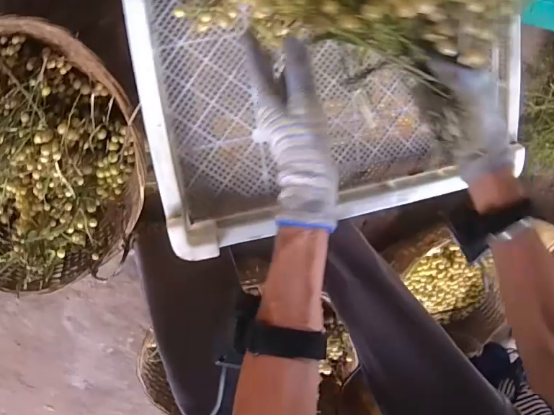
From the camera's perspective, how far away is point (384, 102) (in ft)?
2.137

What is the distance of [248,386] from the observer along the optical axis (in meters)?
0.326

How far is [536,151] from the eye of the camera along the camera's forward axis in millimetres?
1121

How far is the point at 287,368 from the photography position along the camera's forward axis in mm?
325

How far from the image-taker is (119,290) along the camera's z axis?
1.029m

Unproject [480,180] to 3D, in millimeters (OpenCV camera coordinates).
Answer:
(210, -25, 423)

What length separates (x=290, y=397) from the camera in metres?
0.321

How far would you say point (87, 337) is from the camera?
1062mm

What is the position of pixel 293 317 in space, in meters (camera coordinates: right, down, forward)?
(0.013, 0.085, 0.333)

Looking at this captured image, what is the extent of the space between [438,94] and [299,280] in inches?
8.81

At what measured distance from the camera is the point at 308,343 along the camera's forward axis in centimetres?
34.4

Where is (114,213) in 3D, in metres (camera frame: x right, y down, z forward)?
(-0.310, 0.014, 0.809)

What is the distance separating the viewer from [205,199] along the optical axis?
633mm
